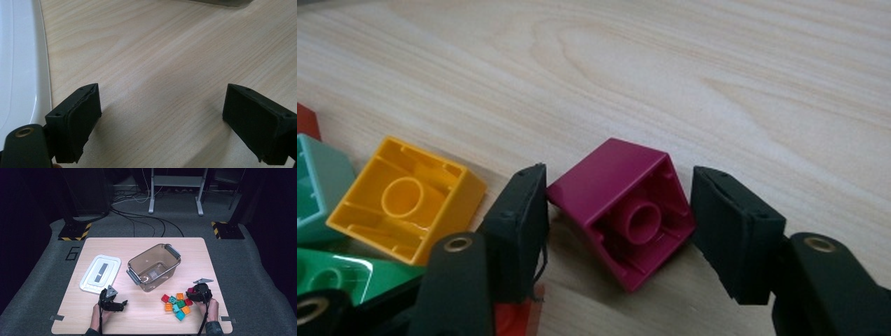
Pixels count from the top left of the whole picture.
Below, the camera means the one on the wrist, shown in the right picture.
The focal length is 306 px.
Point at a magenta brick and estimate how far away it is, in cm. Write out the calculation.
Position in the image: (613, 174)
Endpoints: (588, 154), (673, 254)
Apparent size = √((673 - 588)² + (254 - 154)²) = 131 px
True size ≈ 3.9 cm
Distance from the camera = focal length × true size / apparent size = 306 × 3.9 / 131 = 9.1 cm
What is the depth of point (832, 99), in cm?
12.7
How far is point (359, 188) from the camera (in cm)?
9.5
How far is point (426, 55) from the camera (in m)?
0.140
